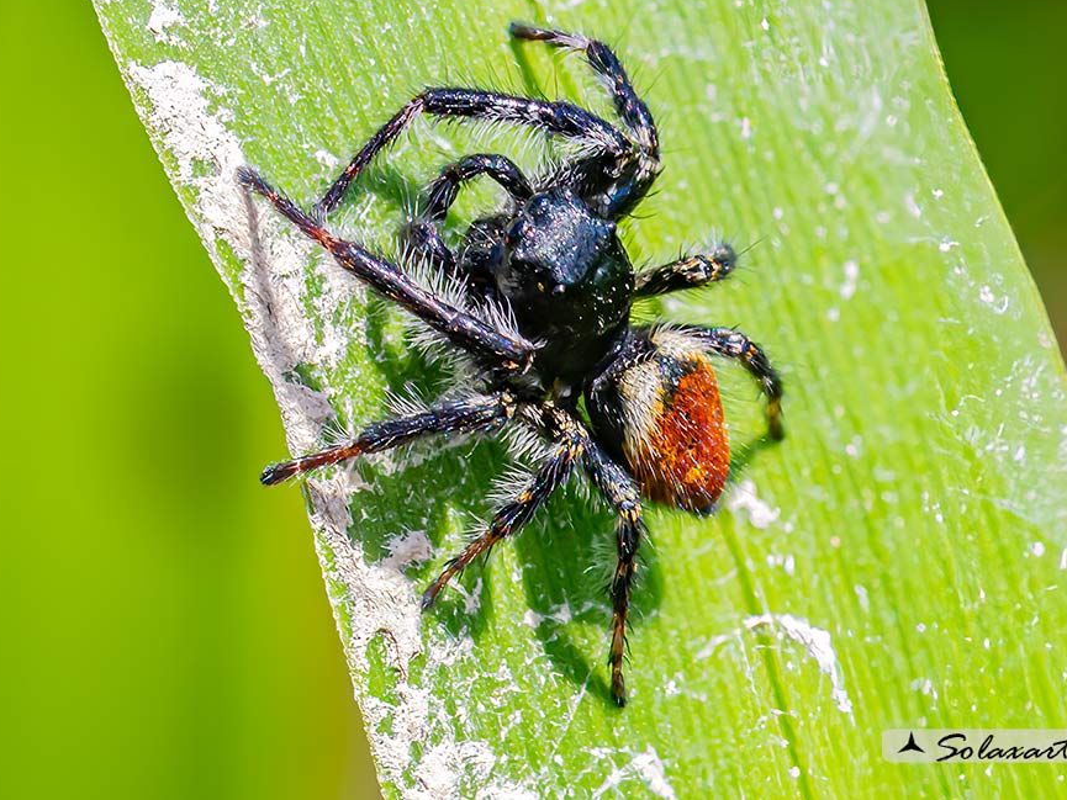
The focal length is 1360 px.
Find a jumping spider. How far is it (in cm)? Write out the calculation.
Location: (555, 319)
Edge pixels: (457, 89), (627, 697)
Span in pixels = √((627 - 457)² + (697 - 89)²) = 631 px
True span ≈ 1.7 cm
Depth = focal length × true span / span in pixels = 1360 × 1.7 / 631 = 3.7 cm
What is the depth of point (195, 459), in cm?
4.1
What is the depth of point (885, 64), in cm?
3.7
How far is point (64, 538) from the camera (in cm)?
4.0
